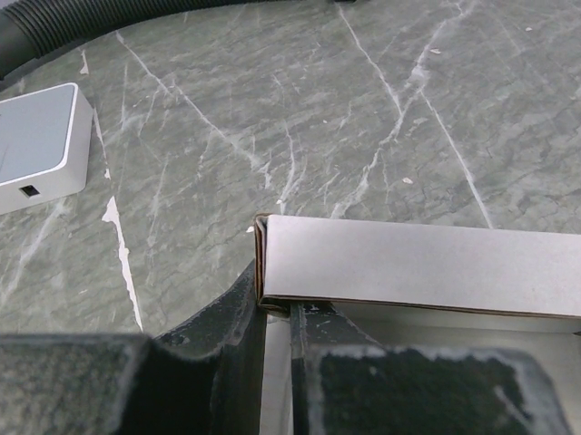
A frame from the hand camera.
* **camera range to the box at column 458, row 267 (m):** 0.10
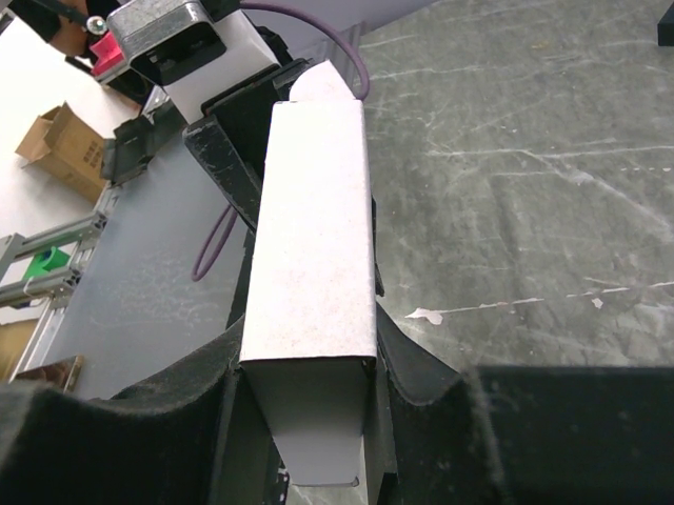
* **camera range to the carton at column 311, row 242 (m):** 0.10
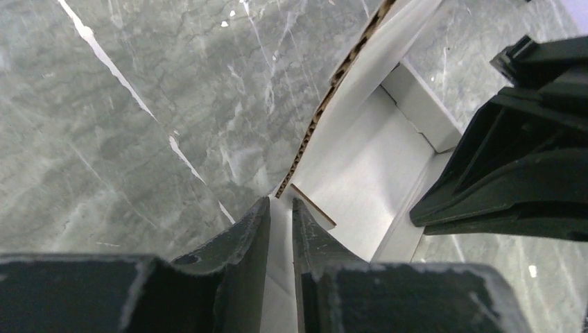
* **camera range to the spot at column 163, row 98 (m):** 0.15
